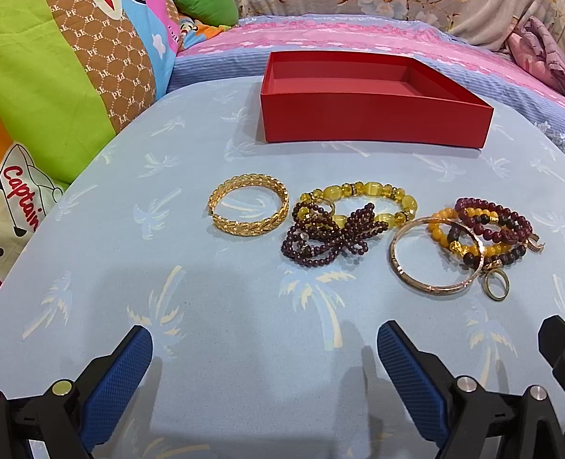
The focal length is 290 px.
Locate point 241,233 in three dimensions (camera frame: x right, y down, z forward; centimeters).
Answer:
(-2.6, 0.2, 18.2)

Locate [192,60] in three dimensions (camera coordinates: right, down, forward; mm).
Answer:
(-174, -343, 497)

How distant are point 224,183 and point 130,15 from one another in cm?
39.9

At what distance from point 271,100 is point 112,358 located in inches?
8.86

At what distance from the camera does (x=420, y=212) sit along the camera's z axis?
191 mm

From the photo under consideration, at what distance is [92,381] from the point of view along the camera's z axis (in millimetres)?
65

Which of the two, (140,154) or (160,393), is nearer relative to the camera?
(160,393)

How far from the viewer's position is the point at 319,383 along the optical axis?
11.5 cm

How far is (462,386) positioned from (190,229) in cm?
17.6

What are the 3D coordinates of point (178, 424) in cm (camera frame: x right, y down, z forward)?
(-4.5, 8.5, 10.1)

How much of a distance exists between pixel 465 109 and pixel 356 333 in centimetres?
24.2

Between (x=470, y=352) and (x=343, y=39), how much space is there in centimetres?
70.9

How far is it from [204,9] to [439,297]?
1.02 m

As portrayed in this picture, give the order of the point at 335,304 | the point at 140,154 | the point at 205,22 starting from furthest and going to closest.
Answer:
the point at 205,22 > the point at 140,154 > the point at 335,304

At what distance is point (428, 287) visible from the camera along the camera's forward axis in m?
0.14

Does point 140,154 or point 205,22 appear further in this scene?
point 205,22

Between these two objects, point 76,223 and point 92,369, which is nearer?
point 92,369

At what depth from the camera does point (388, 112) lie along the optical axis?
23.8 centimetres

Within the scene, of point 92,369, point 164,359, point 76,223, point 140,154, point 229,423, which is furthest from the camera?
point 140,154

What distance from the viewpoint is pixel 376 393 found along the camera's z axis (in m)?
0.11

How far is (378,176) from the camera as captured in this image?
8.74 inches

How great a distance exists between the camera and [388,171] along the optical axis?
226 millimetres

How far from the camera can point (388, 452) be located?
89mm
